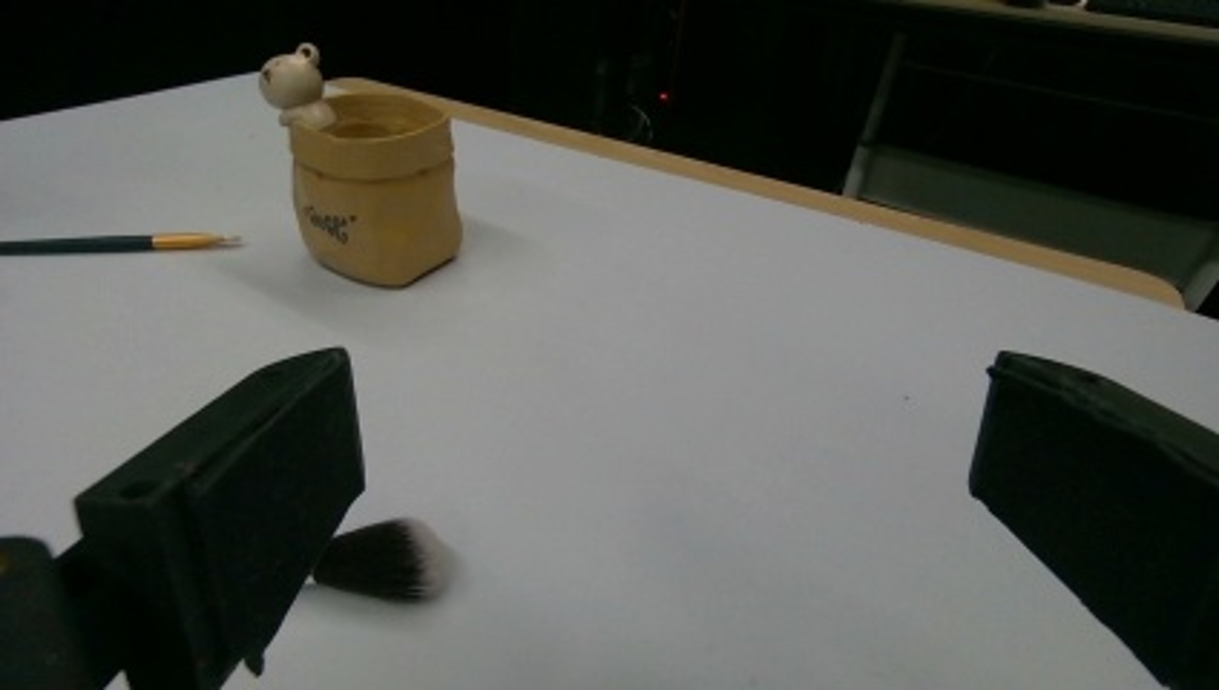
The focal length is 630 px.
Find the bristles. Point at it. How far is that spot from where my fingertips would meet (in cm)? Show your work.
Where the fingertips would meet: pixel (657, 381), depth: about 11.2 cm
Bristles: pixel (386, 559), depth: about 17.3 cm
Ahead = object depth - fingertip depth = 17.3 - 11.2 = 6.1 cm
Right of the fingertips: about -7.0 cm
Down from the fingertips: about 5.3 cm
Total distance = sqrt(ahead^2 + right^2 + down^2) = sqrt(6.1^2 + (-7.0)^2 + 5.3^2) = 10.7 cm
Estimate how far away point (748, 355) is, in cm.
28.8
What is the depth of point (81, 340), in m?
0.27
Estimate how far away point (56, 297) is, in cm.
29.3
